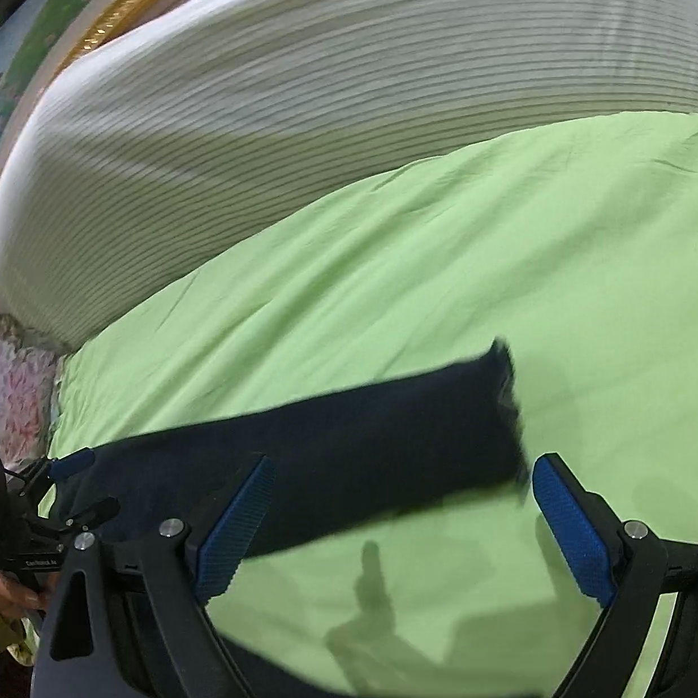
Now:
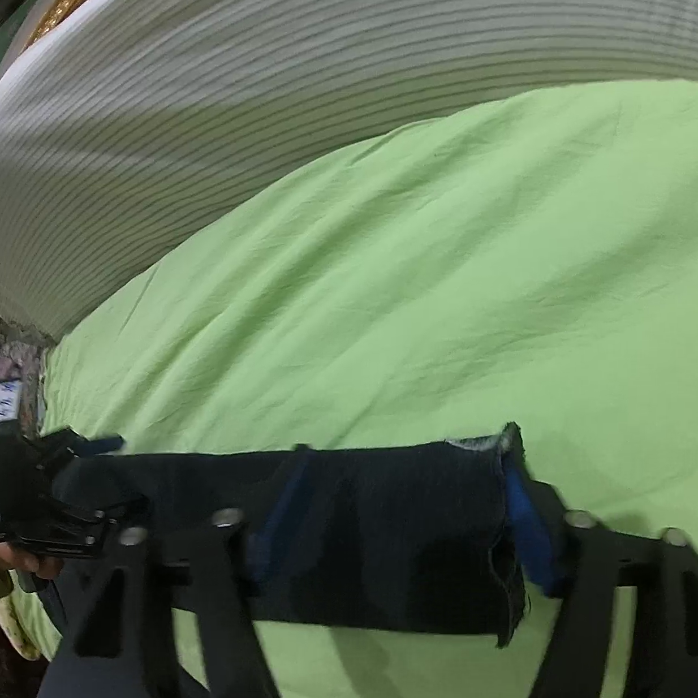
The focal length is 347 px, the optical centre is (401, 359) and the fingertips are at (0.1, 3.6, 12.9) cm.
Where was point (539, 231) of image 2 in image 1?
[513, 233]
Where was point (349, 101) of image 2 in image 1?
[372, 141]
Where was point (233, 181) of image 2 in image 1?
[276, 200]
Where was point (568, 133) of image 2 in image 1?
[534, 162]
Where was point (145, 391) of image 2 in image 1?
[185, 375]
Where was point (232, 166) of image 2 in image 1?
[276, 188]
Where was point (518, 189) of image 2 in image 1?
[499, 205]
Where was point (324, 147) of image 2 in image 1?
[352, 177]
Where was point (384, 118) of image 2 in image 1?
[399, 155]
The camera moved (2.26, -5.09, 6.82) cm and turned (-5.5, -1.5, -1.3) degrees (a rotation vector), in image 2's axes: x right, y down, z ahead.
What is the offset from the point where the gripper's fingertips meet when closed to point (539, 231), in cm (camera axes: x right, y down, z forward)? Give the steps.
Same point in image 1: (513, 233)
Lens distortion: too large to triangulate
Estimated depth ≈ 14.9 cm
Right of the camera ≈ 6.7 cm
Down from the camera ≈ -6.2 cm
From the fingertips = (right, down, depth) - fingertips = (6.7, -6.2, 14.9) - (0.1, 3.6, 12.9) = (6.6, -9.8, 2.0) cm
Between the fingers? no
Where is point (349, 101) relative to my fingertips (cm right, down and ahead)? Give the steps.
Same point in image 1: (372, 141)
Lens distortion: too large to triangulate
Estimated depth ≈ 19.7 cm
Right of the camera ≈ -3.7 cm
Down from the camera ≈ -18.6 cm
From the fingertips = (right, down, depth) - fingertips = (-3.7, -18.6, 19.7) - (0.1, 3.6, 12.9) = (-3.8, -22.2, 6.8) cm
Between the fingers? no
